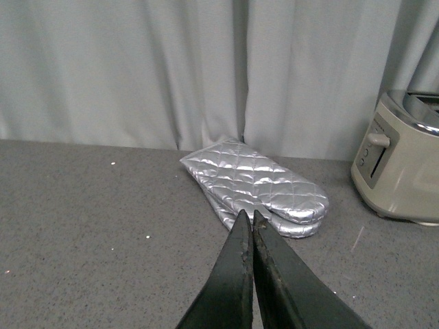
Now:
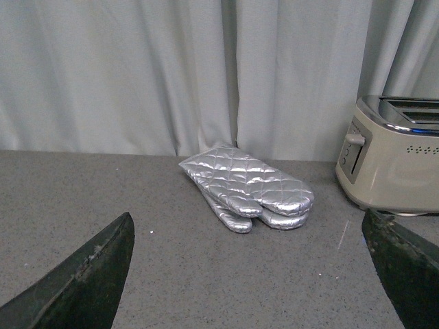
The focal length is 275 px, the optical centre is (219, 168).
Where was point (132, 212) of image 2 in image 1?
[128, 213]
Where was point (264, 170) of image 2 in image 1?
[273, 169]
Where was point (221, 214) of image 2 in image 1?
[225, 219]
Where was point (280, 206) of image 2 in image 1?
[291, 213]
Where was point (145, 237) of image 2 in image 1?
[140, 243]
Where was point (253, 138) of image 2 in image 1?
[261, 133]
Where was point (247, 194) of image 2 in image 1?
[255, 196]
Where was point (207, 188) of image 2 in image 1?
[210, 188]
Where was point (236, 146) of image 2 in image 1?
[242, 141]
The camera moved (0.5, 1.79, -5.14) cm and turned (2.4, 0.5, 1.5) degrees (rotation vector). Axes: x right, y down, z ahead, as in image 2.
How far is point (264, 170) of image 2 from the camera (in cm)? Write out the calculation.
In image 1: (273, 169)
Lens distortion: small
Without the rotation = (273, 169) rotated by (-2.4, -0.5, -1.5) degrees = (271, 179)
Parallax in y = 179 - 170 = 9 px, too small to triangulate
Depth ≈ 57.9 cm
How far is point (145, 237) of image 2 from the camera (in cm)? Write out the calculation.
In image 1: (140, 243)
Lens distortion: small
Without the rotation = (140, 243) rotated by (-2.4, -0.5, -1.5) degrees = (139, 258)
Parallax in y = 258 - 237 = 21 px
Pixels from centre = 258 - 168 = 90 px
Depth = (focal length · move down - pixels from centre · move ahead) / parallax = (275 · 1.79 - 90 · (-5.14)) / 21 = (492.25 - (-462.6)) / 21 = 954.85 / 21 = 45.5 cm
